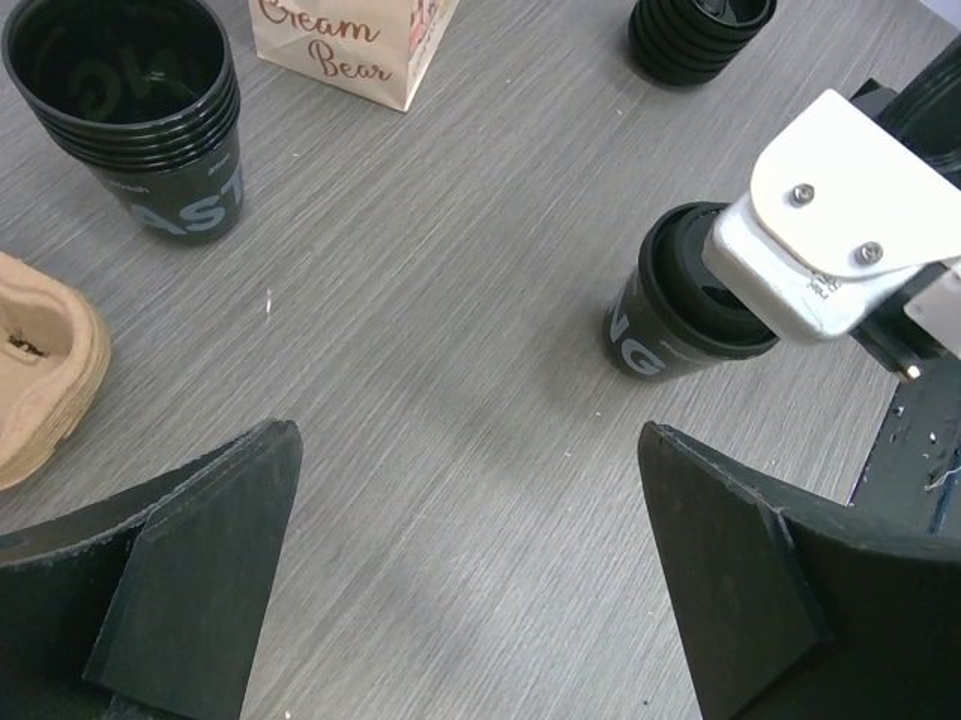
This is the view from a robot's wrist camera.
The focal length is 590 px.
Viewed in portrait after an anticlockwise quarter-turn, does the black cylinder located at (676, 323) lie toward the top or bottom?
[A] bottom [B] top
[B]
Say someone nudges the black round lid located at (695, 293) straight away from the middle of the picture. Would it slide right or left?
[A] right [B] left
[A]
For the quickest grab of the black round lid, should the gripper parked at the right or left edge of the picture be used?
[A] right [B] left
[A]
